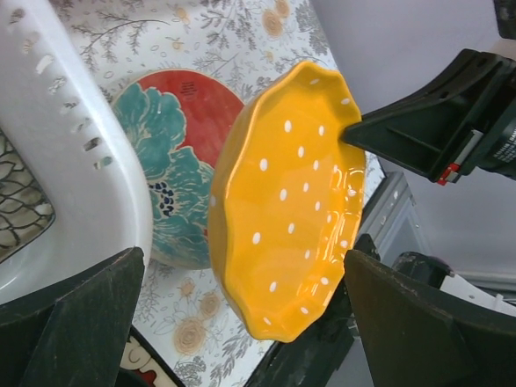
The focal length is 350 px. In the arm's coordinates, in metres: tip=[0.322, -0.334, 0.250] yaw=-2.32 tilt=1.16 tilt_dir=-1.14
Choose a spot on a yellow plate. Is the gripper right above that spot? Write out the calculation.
Yellow plate: pixel (285, 210)
Where the gripper would land: (84, 257)
Gap right in the picture ~ 0.082 m
Gap up in the picture ~ 0.032 m
Picture right, in the arm's axes = (cos(yaw), sin(yaw)) = (cos(-2.32), sin(-2.32)) = (-0.681, -0.732)
Picture up, in the arm's axes = (-sin(yaw), cos(yaw)) = (0.732, -0.681)
Move = gap right * picture right + gap up * picture up = 0.082 * (-0.681, -0.732) + 0.032 * (0.732, -0.681) = (-0.032, -0.082) m
Target = tip + move = (0.322, -0.334) + (-0.032, -0.082) = (0.290, -0.416) m
Distance to move = sqrt((-0.032)**2 + (-0.082)**2) = 0.088 m
Lined up (within 0.02 m)? 0.088 >= 0.02, so no
